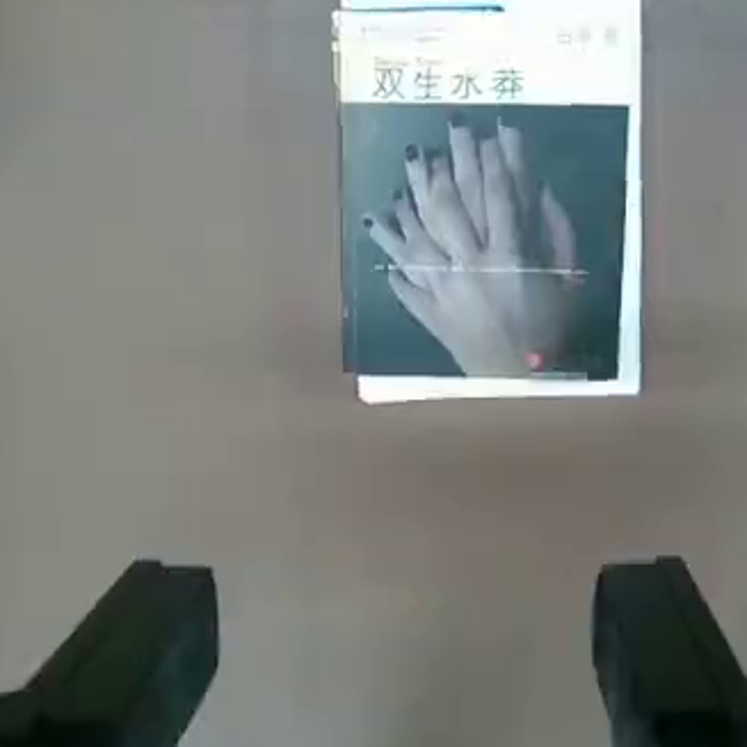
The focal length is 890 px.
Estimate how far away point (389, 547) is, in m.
0.604
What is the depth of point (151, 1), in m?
0.547
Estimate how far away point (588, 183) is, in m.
0.501
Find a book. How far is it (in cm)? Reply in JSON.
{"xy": [490, 101], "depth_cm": 49.4}
